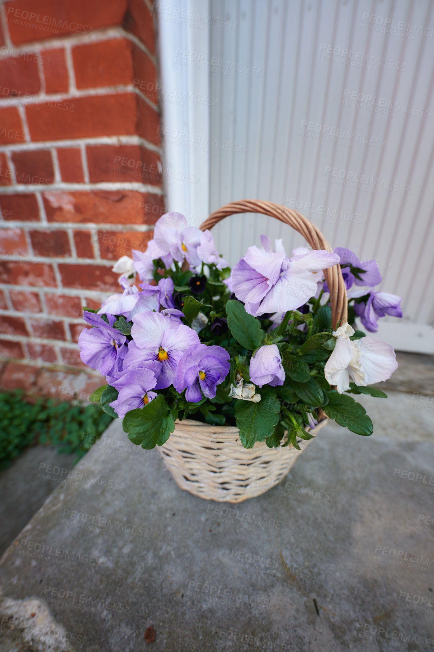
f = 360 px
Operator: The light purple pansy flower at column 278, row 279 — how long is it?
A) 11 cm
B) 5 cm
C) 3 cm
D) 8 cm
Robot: D)
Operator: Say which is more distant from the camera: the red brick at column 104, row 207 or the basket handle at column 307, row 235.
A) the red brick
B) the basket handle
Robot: A)
